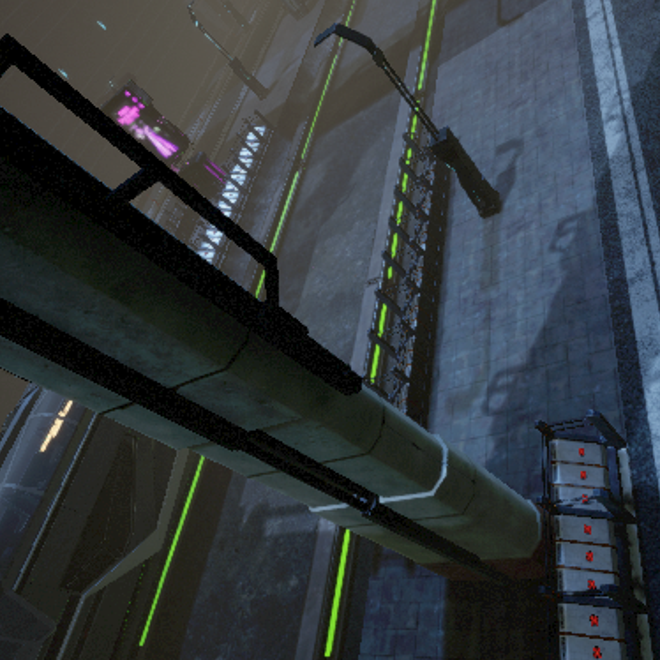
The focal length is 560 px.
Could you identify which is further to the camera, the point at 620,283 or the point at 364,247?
the point at 364,247

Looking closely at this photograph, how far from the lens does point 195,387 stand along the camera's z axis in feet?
16.2

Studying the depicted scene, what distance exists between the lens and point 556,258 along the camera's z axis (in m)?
11.6

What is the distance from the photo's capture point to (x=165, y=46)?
45625 millimetres

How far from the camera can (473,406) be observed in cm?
1103

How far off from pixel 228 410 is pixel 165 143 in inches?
918

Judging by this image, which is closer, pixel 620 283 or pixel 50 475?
pixel 620 283

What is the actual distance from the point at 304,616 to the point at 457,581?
389 centimetres

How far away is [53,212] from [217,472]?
15.2 m

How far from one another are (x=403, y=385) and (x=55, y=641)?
930 centimetres

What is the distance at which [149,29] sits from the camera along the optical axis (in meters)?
44.9

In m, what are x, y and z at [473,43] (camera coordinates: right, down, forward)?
(5.20, -10.16, 19.55)

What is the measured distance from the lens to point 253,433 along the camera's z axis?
5.76 metres

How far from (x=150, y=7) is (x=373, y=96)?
28.7 m

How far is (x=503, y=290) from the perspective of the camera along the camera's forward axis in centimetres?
1218

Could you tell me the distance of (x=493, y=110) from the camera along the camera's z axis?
53.8 ft

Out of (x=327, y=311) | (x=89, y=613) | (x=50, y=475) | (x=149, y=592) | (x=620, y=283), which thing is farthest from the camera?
(x=327, y=311)

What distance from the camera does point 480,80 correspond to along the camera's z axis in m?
17.8

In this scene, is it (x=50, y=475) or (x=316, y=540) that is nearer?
(x=316, y=540)

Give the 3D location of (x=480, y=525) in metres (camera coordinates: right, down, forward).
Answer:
(1.89, 2.40, 6.74)

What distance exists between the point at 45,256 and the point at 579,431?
27.5 ft

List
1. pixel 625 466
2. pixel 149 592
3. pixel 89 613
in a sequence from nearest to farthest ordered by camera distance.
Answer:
1. pixel 625 466
2. pixel 89 613
3. pixel 149 592

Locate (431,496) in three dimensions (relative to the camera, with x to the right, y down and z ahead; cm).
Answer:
(117, 186, 620)
